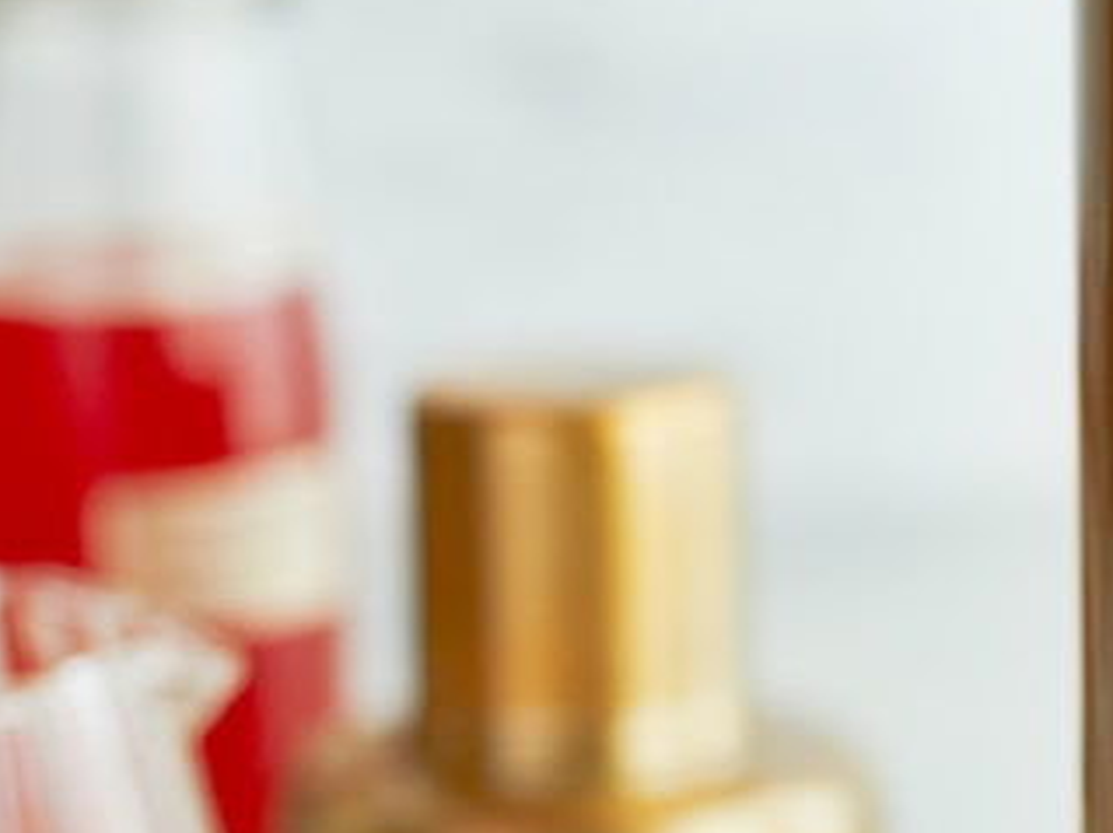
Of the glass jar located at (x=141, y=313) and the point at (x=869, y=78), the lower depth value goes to the glass jar located at (x=141, y=313).
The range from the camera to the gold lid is 749 millimetres.
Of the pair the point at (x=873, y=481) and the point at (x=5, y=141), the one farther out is the point at (x=873, y=481).
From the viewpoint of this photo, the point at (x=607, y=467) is 747 millimetres away.
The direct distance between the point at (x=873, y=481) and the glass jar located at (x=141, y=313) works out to 200 millimetres.
